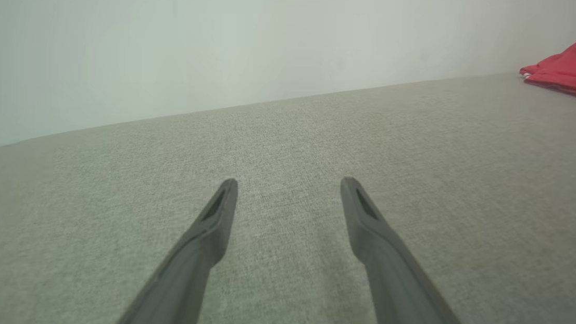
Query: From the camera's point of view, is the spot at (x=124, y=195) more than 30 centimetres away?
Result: No.
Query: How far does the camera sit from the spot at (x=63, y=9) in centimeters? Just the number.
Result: 34.9
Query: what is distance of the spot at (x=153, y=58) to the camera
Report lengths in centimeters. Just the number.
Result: 41.4
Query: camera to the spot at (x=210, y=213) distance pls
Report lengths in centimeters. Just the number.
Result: 8.9
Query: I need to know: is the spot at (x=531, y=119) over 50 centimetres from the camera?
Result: No.
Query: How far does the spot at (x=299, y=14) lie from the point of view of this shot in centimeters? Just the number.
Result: 44.8
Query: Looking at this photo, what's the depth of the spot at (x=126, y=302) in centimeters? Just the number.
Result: 10.6
